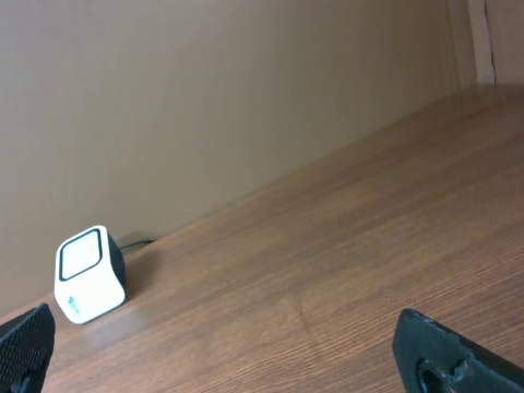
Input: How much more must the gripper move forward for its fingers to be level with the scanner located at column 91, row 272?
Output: 32.8 cm
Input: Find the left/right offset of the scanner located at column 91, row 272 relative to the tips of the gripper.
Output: 18.6 cm to the left
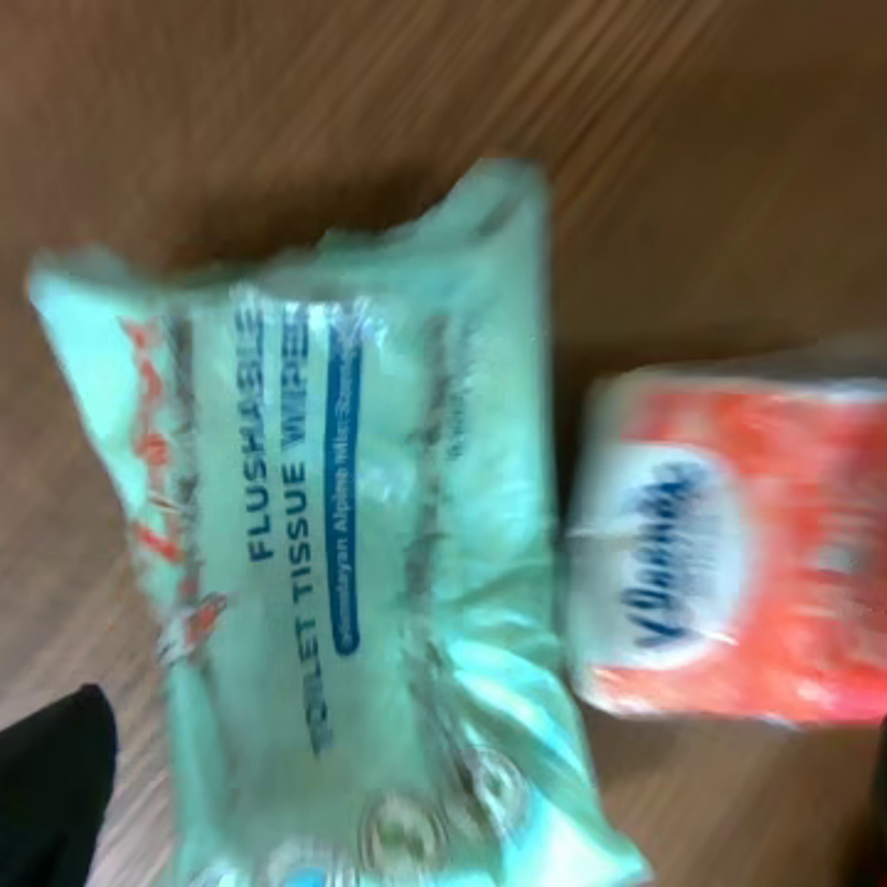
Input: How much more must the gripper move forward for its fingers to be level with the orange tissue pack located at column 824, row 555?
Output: 3.7 cm
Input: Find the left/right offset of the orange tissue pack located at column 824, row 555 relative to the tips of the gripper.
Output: 5.2 cm to the right
